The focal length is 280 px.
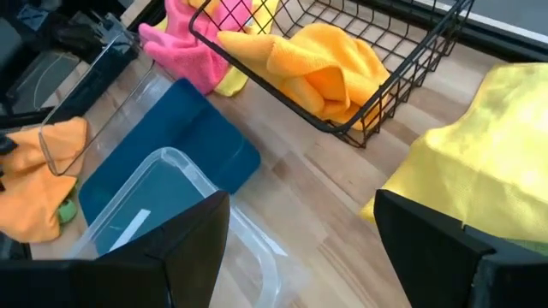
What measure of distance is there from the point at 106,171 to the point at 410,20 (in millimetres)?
508

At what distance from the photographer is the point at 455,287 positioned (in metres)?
0.064

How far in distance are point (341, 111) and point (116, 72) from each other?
551 millimetres

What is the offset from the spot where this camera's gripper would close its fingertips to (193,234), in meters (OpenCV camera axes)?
(-0.033, 0.002, -0.037)

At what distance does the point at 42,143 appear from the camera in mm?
558

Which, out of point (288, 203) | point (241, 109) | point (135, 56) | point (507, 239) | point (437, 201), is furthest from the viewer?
point (135, 56)

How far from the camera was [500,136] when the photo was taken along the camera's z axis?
24.3 cm

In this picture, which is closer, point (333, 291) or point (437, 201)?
point (437, 201)

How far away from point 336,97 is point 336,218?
0.467 feet

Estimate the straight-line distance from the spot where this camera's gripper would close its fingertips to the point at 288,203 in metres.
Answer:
0.258

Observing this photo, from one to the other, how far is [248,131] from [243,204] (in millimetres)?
114

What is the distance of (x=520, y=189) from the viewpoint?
219 mm

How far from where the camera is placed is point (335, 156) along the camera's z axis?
0.359 meters

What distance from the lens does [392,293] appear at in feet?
0.939

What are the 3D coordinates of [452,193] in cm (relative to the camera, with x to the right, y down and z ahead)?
(16.1, 3.6, 25.6)

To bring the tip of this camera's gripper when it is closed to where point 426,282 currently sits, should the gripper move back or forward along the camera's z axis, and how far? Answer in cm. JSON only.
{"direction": "back", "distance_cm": 3.4}

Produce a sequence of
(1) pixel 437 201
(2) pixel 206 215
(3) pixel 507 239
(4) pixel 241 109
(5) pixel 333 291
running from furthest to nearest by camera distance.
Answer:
(4) pixel 241 109, (5) pixel 333 291, (1) pixel 437 201, (3) pixel 507 239, (2) pixel 206 215

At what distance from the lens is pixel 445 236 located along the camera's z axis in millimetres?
68

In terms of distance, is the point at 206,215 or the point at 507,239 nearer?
the point at 206,215

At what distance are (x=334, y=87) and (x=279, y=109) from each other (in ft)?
0.422

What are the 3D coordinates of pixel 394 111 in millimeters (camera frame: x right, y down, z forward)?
(142, -54, 342)

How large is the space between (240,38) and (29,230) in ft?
1.752

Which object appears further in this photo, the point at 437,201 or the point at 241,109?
the point at 241,109

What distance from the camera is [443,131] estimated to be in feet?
0.933

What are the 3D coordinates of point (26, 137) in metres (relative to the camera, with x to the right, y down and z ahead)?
(-0.506, -0.036, 0.550)

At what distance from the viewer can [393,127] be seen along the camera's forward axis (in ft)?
1.118

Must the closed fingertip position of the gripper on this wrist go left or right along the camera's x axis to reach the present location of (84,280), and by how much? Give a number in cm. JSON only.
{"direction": "left", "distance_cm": 3.7}
